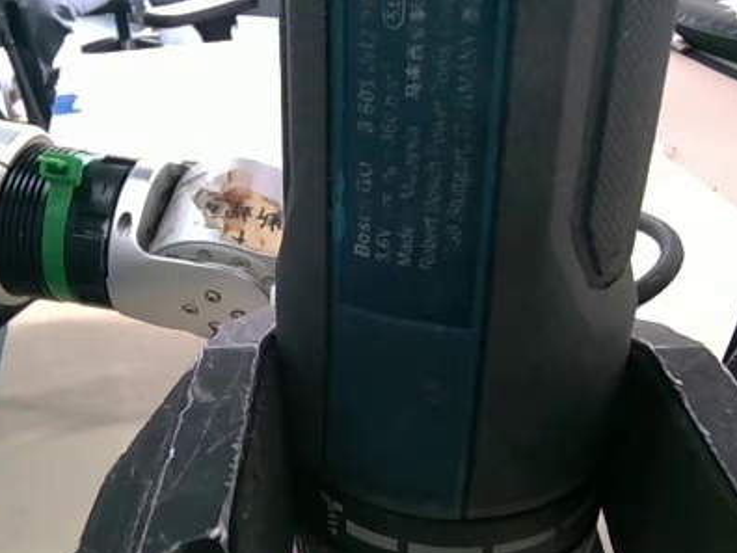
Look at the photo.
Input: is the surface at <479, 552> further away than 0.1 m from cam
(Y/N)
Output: N
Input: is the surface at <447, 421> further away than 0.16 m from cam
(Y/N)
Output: N
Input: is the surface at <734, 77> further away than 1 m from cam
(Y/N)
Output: N
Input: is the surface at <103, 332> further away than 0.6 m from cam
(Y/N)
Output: N
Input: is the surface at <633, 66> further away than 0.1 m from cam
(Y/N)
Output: N
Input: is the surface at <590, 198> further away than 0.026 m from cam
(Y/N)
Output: Y
